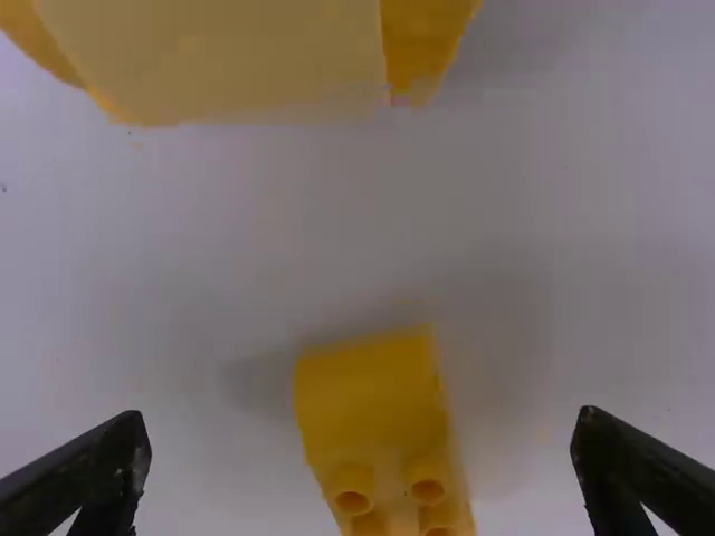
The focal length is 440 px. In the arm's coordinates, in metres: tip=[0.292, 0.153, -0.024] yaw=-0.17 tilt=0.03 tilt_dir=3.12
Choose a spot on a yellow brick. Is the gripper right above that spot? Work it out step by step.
Yellow brick: at (374, 408)
Going straight down, the gripper lands at: (362, 433)
Gap right in the image ≈ 0.002 m
Gap up in the image ≈ 0.011 m
Image right, in the arm's axes = (cos(yaw), sin(yaw)) = (cos(-0.17), sin(-0.17)) = (0.986, -0.169)
Image up, in the arm's axes = (-sin(yaw), cos(yaw)) = (0.169, 0.986)
Move = gap right · image right + gap up · image up = 0.002 · (0.986, -0.169) + 0.011 · (0.169, 0.986) = (0.004, 0.011) m
Goal = tip + move = (0.292, 0.153) + (0.004, 0.011) = (0.296, 0.164) m
Distance to move = √(0.004² + 0.011²) = 0.012 m
Lined up (within 0.02 m)? 0.012 < 0.02, so yes
